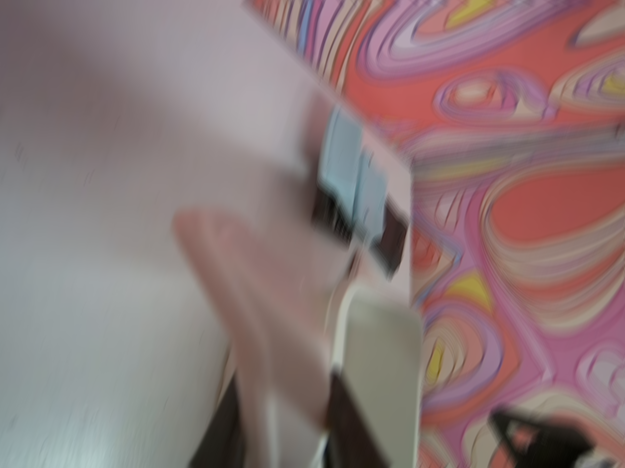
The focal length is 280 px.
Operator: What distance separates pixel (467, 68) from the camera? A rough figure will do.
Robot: around 503 millimeters
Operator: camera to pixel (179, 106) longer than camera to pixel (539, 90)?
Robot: no
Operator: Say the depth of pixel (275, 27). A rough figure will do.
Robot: around 382 millimeters
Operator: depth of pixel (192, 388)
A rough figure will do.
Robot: around 259 millimeters
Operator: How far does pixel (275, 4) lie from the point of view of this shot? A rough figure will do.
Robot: around 367 millimeters
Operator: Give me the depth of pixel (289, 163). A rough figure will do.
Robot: around 383 millimeters
